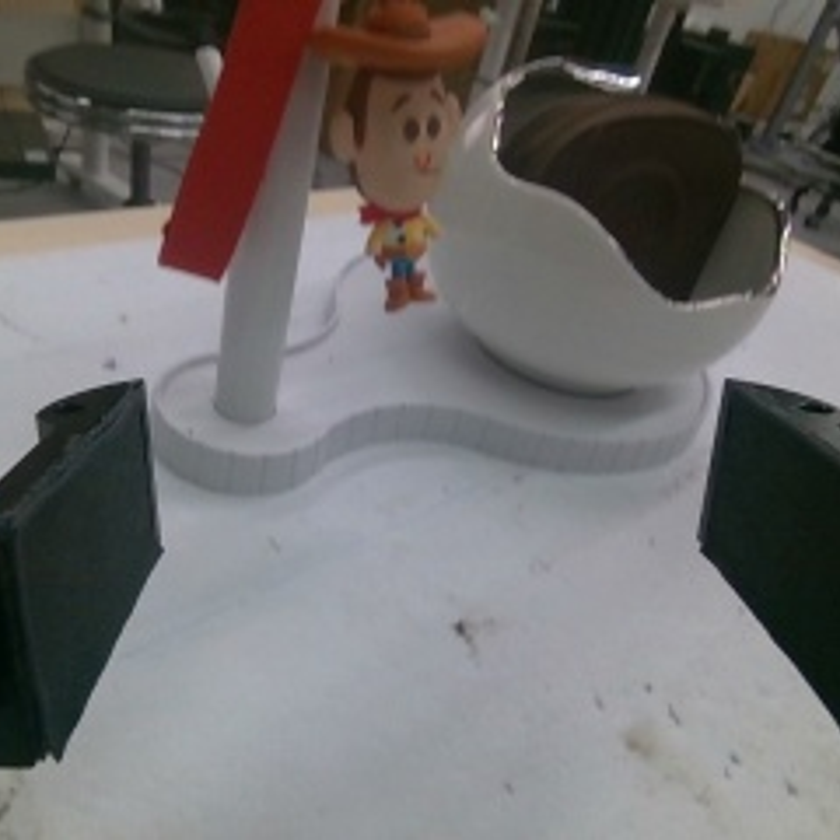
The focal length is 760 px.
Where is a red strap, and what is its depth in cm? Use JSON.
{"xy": [278, 43], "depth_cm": 16.1}
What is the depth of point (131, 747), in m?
0.162
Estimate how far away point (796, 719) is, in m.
0.205
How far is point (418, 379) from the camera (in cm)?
28.4
